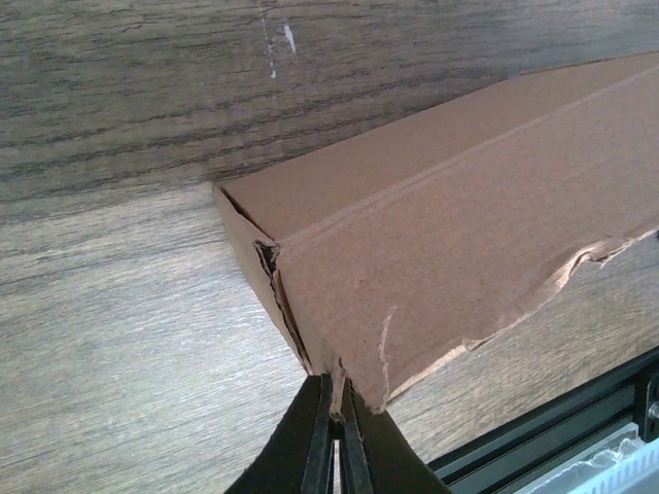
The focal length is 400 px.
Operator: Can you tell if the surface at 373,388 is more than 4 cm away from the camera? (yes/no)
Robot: Yes
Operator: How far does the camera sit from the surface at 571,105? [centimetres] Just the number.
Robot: 15.5
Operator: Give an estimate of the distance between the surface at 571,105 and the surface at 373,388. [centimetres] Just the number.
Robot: 14.1
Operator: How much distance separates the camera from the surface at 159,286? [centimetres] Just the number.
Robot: 17.7
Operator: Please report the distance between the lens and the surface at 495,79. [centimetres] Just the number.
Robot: 22.4
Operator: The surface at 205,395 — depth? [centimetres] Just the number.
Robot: 19.6
